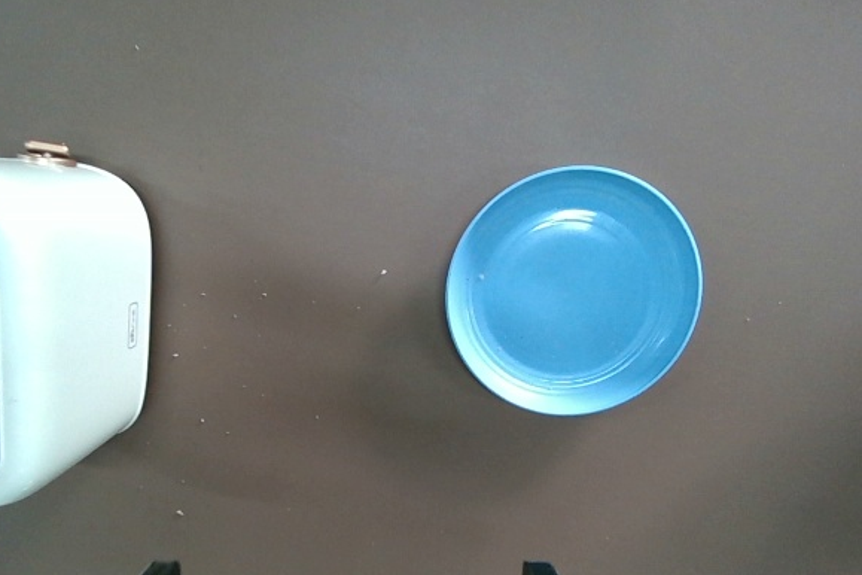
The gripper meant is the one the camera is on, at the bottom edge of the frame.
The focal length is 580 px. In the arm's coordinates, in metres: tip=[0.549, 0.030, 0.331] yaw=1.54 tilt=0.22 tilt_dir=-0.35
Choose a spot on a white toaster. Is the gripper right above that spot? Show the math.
White toaster: at (30, 245)
Going straight down, the gripper lands at: (406, 309)
Gap right in the picture ≈ -0.212 m
Gap up in the picture ≈ 0.073 m
Picture right, in the arm's axes = (cos(yaw), sin(yaw)) = (cos(1.54), sin(1.54)) = (0.031, 1.000)
Picture up, in the arm's axes = (-sin(yaw), cos(yaw)) = (-1.000, 0.031)
Move = gap right × picture right + gap up × picture up = -0.212 × (0.031, 1.000) + 0.073 × (-1.000, 0.031) = (-0.080, -0.210) m
New position = tip + move = (0.549, 0.030) + (-0.080, -0.210) = (0.469, -0.180) m
Length of the move = √((-0.080)² + (-0.210)²) = 0.225 m
Lined up (within 0.02 m)? 0.225 ≥ 0.02, so no
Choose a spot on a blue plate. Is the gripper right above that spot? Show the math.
Blue plate: at (575, 288)
Going straight down, the gripper lands at: (406, 309)
Gap right in the picture ≈ 0.138 m
Gap up in the picture ≈ 0.019 m
Picture right, in the arm's axes = (cos(yaw), sin(yaw)) = (cos(1.54), sin(1.54)) = (0.031, 1.000)
Picture up, in the arm's axes = (-sin(yaw), cos(yaw)) = (-1.000, 0.031)
Move = gap right × picture right + gap up × picture up = 0.138 × (0.031, 1.000) + 0.019 × (-1.000, 0.031) = (-0.015, 0.139) m
New position = tip + move = (0.549, 0.030) + (-0.015, 0.139) = (0.534, 0.169) m
Length of the move = √((-0.015)² + 0.139²) = 0.140 m
Lined up (within 0.02 m)? 0.140 ≥ 0.02, so no
